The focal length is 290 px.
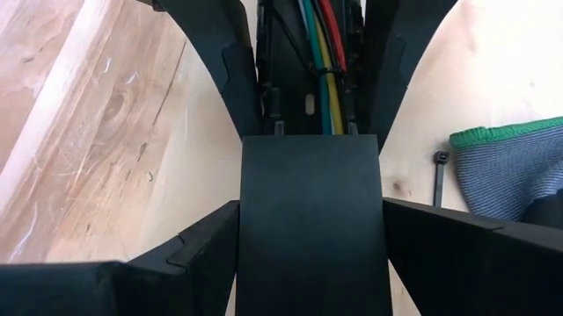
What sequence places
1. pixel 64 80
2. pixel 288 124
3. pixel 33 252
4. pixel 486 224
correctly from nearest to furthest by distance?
pixel 486 224
pixel 288 124
pixel 33 252
pixel 64 80

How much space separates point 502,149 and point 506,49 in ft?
0.25

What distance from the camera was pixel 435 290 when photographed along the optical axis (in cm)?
7.2

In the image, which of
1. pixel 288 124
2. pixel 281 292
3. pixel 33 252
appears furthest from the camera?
pixel 33 252

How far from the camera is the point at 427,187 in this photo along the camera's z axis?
0.480 ft

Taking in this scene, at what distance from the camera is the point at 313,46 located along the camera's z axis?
0.11 meters

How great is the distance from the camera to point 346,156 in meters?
0.10

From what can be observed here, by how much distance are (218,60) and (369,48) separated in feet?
0.18

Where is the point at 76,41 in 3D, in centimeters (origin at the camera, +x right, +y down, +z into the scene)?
(-13.0, -7.6, 17.8)

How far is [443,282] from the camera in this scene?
0.228 feet

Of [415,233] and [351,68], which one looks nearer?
[415,233]

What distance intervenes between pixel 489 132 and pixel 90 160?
8.07 inches

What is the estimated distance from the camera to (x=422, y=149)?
153 millimetres

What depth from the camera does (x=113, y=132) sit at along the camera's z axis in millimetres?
159

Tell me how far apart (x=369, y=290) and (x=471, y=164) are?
0.10 m

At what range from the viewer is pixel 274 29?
0.371ft

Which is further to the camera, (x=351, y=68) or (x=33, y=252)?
(x=33, y=252)

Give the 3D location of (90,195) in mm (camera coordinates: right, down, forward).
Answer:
(-100, 18, 147)

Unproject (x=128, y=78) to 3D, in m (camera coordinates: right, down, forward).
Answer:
(-0.092, -0.050, 0.169)

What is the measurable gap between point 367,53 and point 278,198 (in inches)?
2.55

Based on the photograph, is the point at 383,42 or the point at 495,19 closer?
the point at 383,42

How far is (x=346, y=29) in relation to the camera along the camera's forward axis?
0.373ft

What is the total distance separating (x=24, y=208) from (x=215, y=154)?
0.10m
